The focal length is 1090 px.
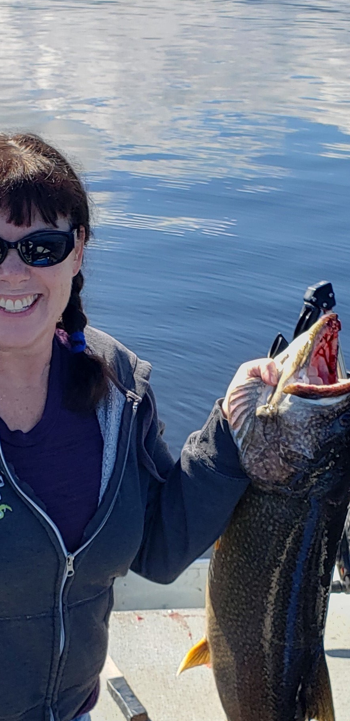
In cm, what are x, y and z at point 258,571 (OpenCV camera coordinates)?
(19, 49, 249)

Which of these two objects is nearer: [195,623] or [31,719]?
[31,719]

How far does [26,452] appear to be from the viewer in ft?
7.65

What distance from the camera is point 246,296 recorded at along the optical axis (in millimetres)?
11114

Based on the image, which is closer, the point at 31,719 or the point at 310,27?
the point at 31,719

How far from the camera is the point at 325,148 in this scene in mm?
16770

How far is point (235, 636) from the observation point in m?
2.57

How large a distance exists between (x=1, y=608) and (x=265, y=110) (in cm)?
1742

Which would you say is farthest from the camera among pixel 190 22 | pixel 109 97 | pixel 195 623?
pixel 190 22

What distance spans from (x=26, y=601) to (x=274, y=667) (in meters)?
0.69

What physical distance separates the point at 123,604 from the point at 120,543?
6.61 feet

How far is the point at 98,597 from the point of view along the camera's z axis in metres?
2.44

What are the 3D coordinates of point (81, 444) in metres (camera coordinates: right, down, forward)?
(-0.21, 0.19, 2.41)

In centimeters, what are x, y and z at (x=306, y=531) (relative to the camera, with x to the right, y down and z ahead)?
(29, 38, 243)

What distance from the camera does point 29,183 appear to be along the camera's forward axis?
2297 mm

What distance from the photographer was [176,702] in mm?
3485

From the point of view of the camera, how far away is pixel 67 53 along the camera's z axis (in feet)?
74.2

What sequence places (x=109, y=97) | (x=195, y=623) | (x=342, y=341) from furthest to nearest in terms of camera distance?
(x=109, y=97)
(x=342, y=341)
(x=195, y=623)

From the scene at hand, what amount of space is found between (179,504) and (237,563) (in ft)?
0.67

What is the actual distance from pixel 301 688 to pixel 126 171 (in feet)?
41.8

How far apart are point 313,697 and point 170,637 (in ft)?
4.08

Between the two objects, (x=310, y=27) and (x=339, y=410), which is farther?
(x=310, y=27)

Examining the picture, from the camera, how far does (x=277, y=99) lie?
19.8 m
